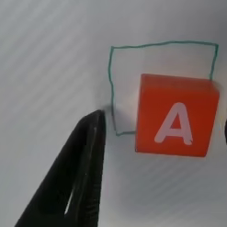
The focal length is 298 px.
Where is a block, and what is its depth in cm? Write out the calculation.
Pixel: (176, 114)
Edge pixels: (138, 112), (213, 119)
Size in pixels = √((213 - 138)² + (119 - 112)²) = 75 px
Actual size ≈ 2.7 cm
Distance = focal length · actual size / size in pixels = 298 · 2.7 / 75 = 10.7 cm
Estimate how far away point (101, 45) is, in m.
0.113
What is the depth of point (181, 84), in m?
0.111
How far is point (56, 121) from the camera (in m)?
0.128
